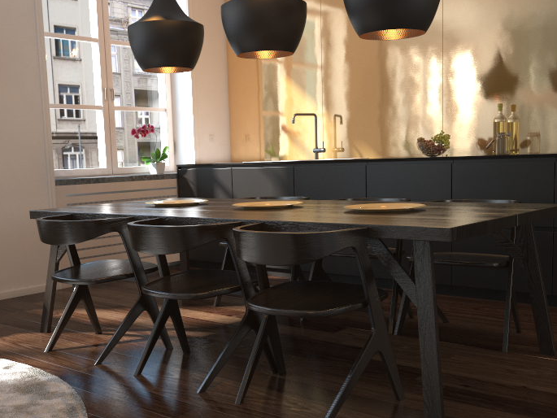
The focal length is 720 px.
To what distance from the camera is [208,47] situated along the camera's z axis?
6.47m

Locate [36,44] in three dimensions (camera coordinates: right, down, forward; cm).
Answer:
(-172, -117, 514)

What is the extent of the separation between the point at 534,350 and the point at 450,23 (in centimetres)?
277

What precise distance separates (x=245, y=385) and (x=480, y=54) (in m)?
3.34

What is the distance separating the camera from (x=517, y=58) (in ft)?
16.3

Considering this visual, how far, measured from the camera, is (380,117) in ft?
18.6

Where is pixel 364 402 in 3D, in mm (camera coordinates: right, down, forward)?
(324, 725, 2671)

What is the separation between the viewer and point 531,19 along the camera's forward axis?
4895mm

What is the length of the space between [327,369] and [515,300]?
1.02 m

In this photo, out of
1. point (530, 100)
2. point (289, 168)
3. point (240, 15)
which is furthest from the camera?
point (289, 168)

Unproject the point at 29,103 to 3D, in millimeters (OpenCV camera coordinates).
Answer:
(-1765, -745, 5106)

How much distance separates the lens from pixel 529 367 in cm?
306

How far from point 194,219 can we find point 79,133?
50758 millimetres

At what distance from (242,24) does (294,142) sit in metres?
2.91

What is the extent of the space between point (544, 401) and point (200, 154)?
4.29m

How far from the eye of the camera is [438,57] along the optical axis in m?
5.33

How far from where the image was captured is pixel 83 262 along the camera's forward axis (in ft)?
17.9

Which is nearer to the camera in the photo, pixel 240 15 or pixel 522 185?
pixel 240 15

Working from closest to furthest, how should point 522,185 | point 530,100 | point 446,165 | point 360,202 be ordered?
point 360,202, point 522,185, point 446,165, point 530,100

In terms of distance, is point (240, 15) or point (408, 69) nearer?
point (240, 15)

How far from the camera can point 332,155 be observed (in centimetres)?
598

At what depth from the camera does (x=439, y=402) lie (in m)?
2.41

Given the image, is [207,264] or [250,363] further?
[207,264]
